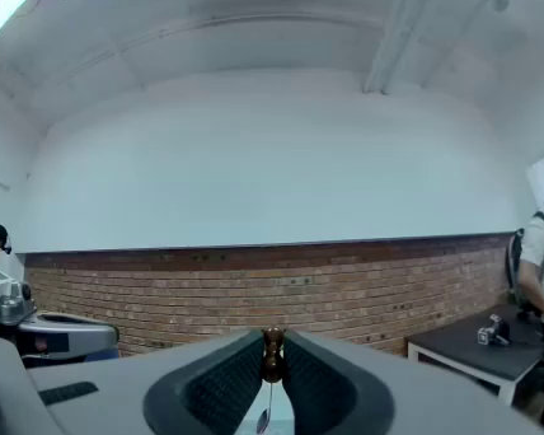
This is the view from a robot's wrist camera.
Tell me how far into the scene the point at (225,293) sits, measured from the camera. 111.6cm
Tell me how far into the scene the point at (115,115) sits, measured from the camera. 146.4cm
Tell me how far into the scene the point at (365,281) sits, measured from the camera. 111.7cm
